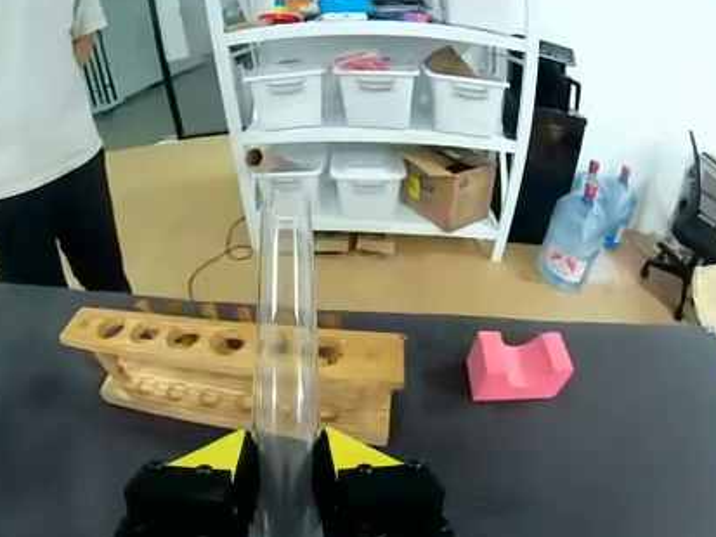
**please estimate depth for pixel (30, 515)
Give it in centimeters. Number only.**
15

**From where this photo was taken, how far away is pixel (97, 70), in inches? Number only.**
100

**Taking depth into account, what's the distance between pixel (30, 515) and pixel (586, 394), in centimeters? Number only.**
49

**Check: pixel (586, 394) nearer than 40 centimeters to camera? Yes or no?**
yes

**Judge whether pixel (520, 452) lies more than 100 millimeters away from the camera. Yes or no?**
yes

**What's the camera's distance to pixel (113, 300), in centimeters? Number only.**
34

